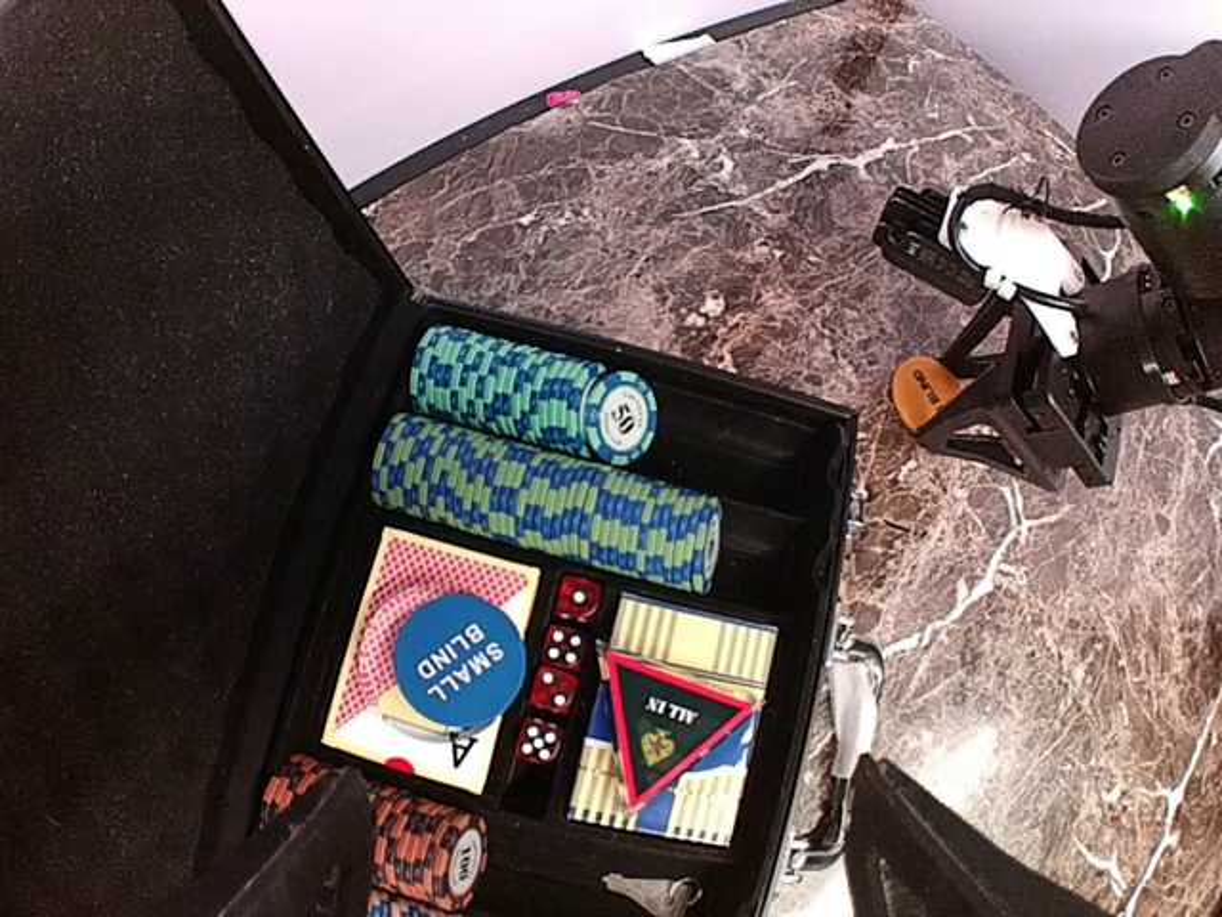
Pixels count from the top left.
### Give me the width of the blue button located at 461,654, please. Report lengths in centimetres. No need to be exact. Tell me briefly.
The real-world width of the blue button located at 461,654 is close to 5 cm.

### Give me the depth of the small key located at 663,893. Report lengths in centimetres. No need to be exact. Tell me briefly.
Looking through the camera, the small key located at 663,893 is about 23 cm away.

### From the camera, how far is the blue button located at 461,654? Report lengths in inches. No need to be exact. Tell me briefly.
The range from the camera to the blue button located at 461,654 is 9 in.

